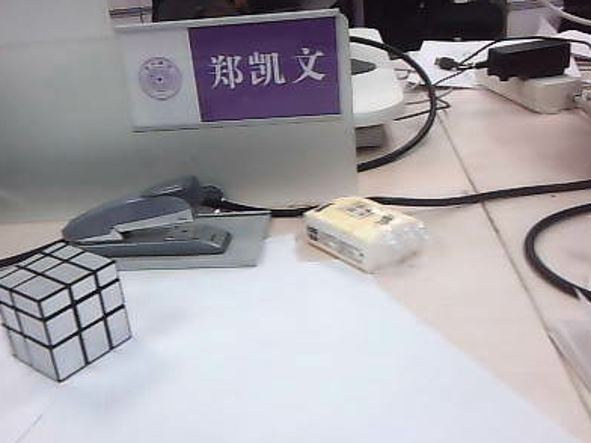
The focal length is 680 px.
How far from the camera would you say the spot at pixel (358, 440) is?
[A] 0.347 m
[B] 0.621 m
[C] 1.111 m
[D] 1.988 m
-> [A]
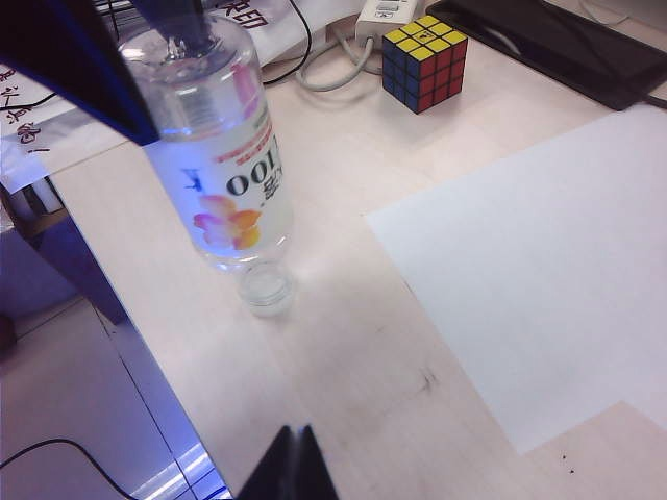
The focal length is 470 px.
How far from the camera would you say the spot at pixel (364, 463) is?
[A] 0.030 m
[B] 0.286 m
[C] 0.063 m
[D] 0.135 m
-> [B]
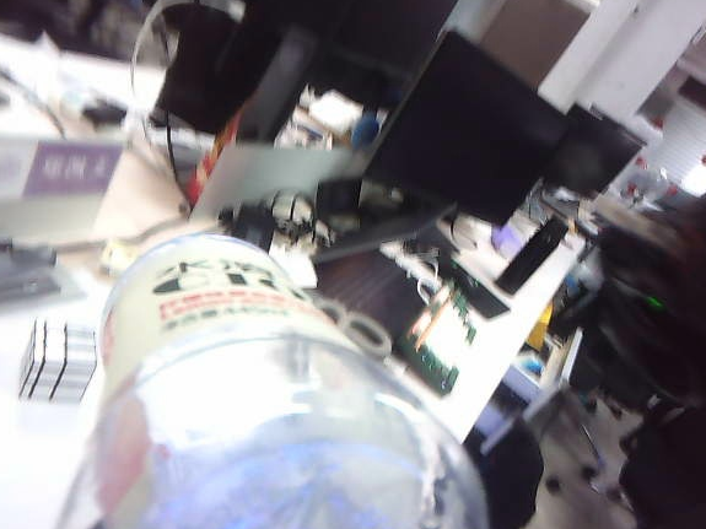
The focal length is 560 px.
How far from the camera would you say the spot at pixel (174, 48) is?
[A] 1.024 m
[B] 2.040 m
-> [A]
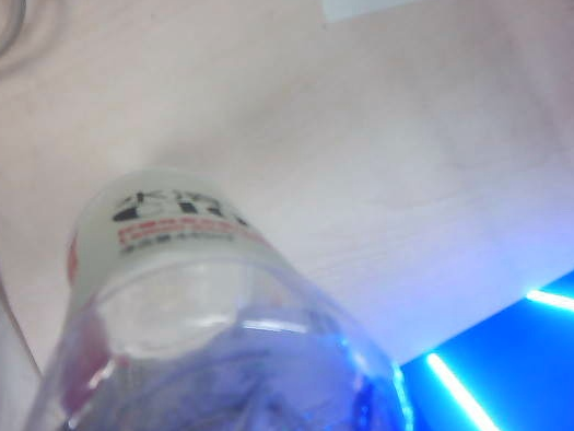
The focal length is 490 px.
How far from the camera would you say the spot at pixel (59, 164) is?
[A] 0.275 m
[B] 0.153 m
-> [A]
